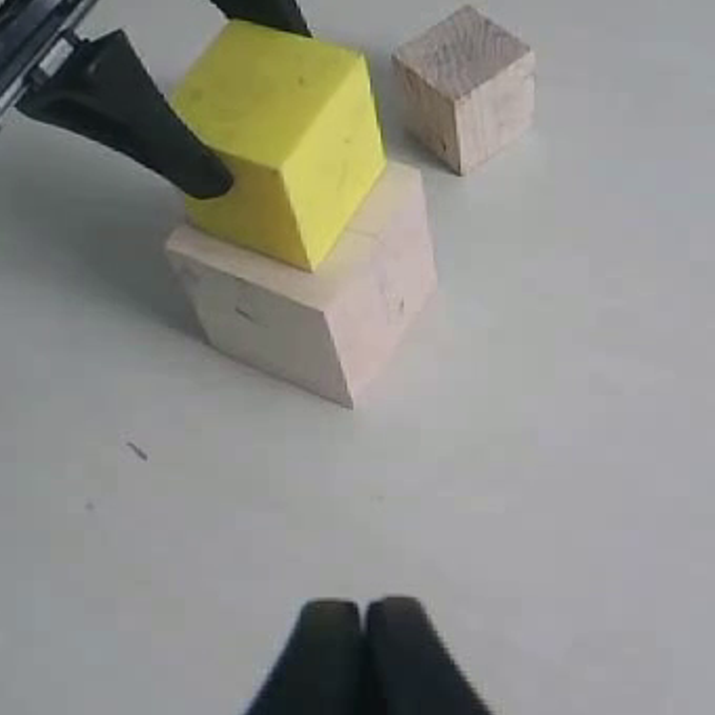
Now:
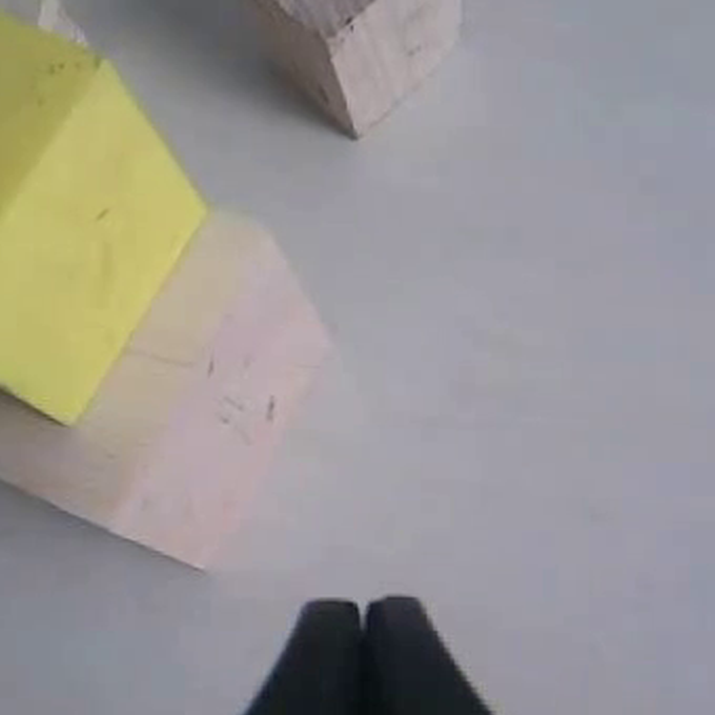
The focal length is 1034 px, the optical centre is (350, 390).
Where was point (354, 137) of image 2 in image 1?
[460, 174]
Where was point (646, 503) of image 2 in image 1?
[632, 377]
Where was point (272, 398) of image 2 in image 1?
[405, 298]
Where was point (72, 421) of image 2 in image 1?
[307, 261]
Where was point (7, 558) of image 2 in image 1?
[222, 398]
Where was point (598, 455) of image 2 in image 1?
[604, 350]
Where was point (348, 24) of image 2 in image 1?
[467, 94]
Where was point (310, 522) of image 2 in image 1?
[419, 383]
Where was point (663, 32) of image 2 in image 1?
[658, 125]
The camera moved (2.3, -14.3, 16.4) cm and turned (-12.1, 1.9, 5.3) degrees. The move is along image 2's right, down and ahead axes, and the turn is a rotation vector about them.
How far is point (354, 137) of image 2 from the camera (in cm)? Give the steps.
Same point in image 1: (460, 174)
Lens distortion: small
Corrected for the turn = (460, 174) rotated by (12.1, -1.9, -5.3) degrees = (400, -76)
Parallax in y = -76 - 137 = -213 px
Pixels from centre = -76 - 390 = -466 px
Depth = (focal length * move down - pixels from centre * move ahead) / parallax = (1034 * (-14.3) - (-466) * 16.4) / (-213) = (-14786.2 - (-7642.4)) / (-213) = -7143.8 / (-213) = 33.5 cm
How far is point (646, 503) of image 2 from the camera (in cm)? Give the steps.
Same point in image 1: (632, 377)
Lens distortion: small
Corrected for the turn = (632, 377) rotated by (12.1, -1.9, -5.3) degrees = (590, 131)
Parallax in y = 131 - 503 = -372 px
Pixels from centre = 131 - 390 = -259 px
Depth = (focal length * move down - pixels from centre * move ahead) / parallax = (1034 * (-14.3) - (-259) * 16.4) / (-372) = (-14786.2 - (-4247.6)) / (-372) = -10538.6 / (-372) = 28.3 cm
